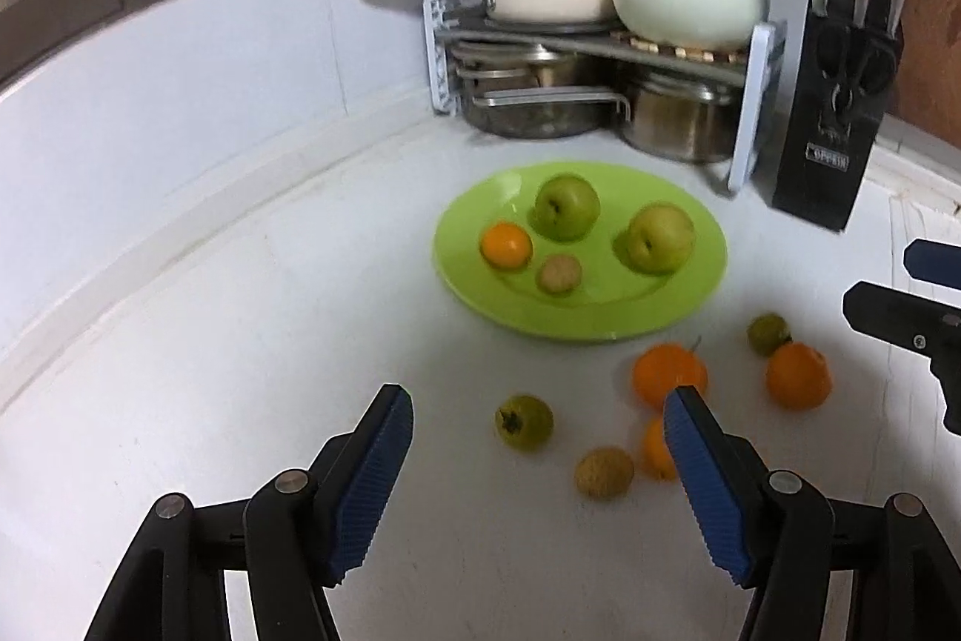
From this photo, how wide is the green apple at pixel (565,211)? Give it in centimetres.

4.8

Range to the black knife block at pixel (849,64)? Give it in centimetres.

27.6

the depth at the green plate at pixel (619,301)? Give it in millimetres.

299

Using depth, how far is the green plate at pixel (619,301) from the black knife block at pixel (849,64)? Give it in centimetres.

27.4

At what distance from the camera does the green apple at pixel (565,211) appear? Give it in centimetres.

33.3

